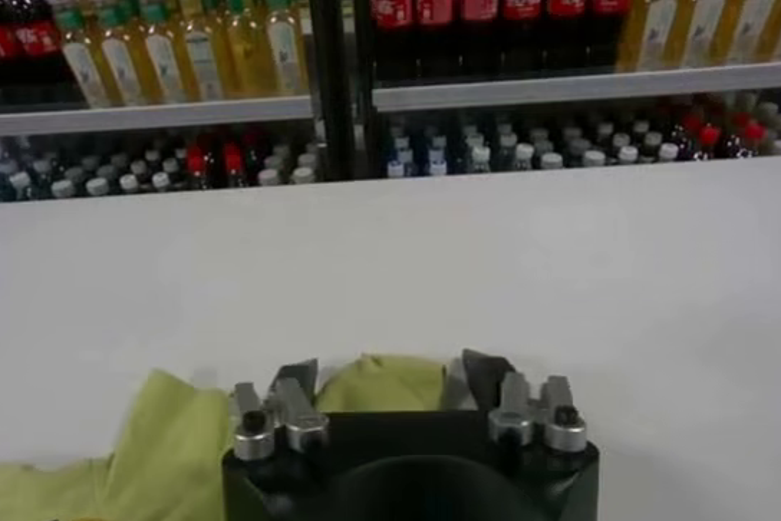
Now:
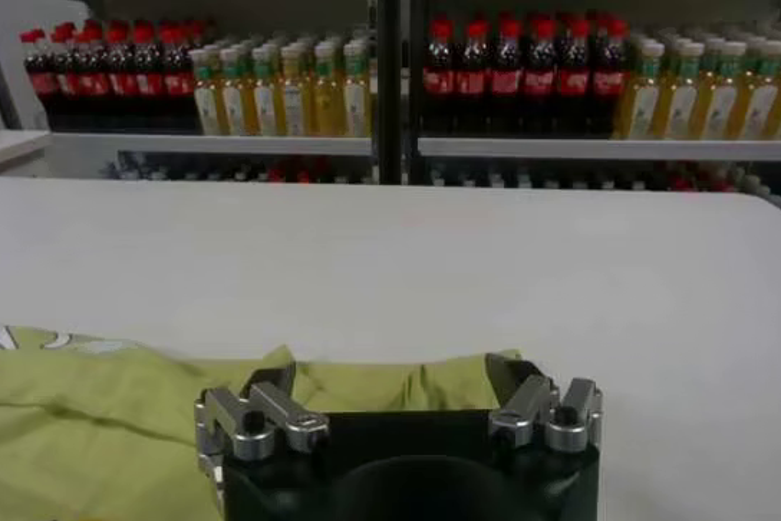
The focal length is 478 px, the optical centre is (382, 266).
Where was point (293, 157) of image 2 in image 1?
[217, 125]
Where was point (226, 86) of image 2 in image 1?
[105, 38]
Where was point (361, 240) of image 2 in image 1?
[299, 310]
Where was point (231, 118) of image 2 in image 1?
[122, 82]
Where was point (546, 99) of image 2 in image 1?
[533, 24]
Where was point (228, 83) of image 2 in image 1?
[109, 34]
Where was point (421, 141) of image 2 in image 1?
[376, 94]
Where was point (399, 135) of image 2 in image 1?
[348, 89]
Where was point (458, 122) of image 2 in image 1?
[422, 64]
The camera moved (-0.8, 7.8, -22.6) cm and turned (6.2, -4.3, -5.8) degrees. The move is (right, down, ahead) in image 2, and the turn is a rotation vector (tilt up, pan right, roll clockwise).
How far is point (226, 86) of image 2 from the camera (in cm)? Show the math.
In image 1: (105, 38)
Lens distortion: small
Without the rotation = (105, 38) rotated by (-6.2, 4.3, 5.8) degrees = (182, 83)
Parallax in x = 182 - 226 = -44 px
Pixels from centre = 182 - 382 = -200 px
Depth = (focal length * move right - pixels from centre * move ahead) / parallax = (478 * (-0.8) - (-200) * (-22.6)) / (-44) = (-382.4 - 4520) / (-44) = -4902.4 / (-44) = 111.4 cm
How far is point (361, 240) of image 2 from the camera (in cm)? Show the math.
In image 1: (299, 310)
Lens distortion: small
Without the rotation = (299, 310) rotated by (-6.2, 4.3, 5.8) degrees = (328, 355)
Parallax in y = 355 - 240 = 115 px
Pixels from centre = 355 - 266 = 89 px
Depth = (focal length * move down - pixels from centre * move ahead) / parallax = (478 * 7.8 - 89 * (-22.6)) / 115 = (3728.4 - (-2011.4)) / 115 = 5739.8 / 115 = 49.9 cm
